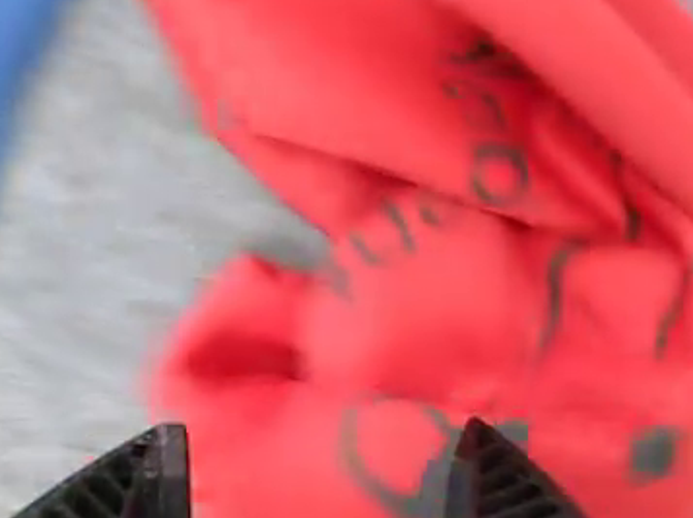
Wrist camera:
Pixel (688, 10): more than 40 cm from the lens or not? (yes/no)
No.

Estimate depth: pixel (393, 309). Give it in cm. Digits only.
17.5

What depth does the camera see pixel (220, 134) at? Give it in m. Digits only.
0.188

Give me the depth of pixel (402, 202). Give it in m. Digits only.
0.181

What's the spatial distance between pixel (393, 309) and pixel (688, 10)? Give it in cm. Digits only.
8.7

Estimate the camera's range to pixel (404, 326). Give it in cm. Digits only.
17.5

